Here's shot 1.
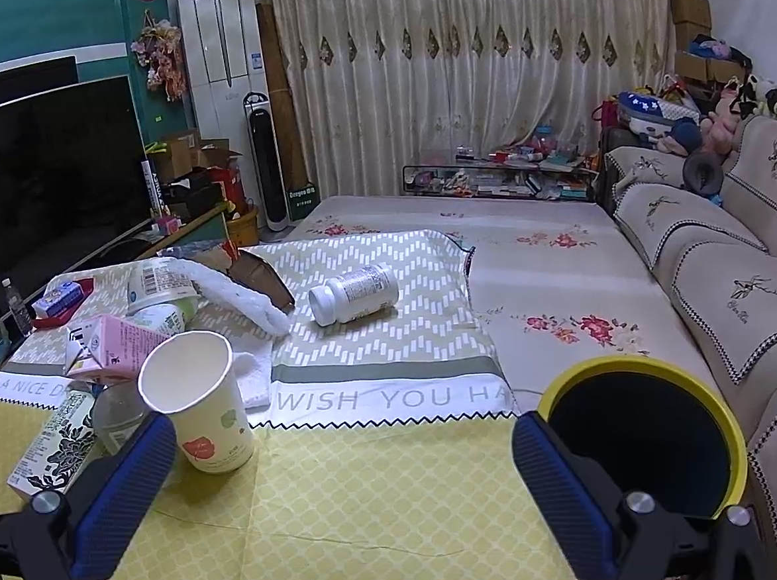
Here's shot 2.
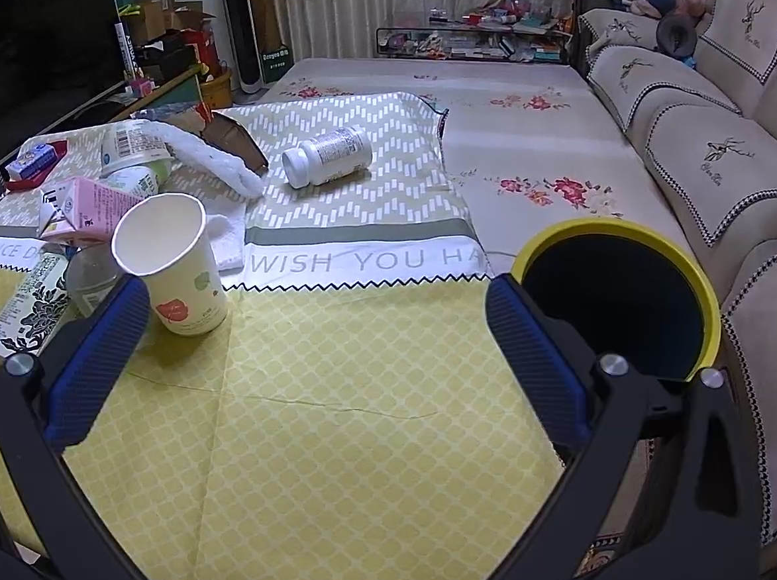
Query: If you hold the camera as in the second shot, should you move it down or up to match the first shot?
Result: up
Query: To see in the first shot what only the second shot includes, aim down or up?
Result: down
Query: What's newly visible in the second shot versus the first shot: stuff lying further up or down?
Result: down
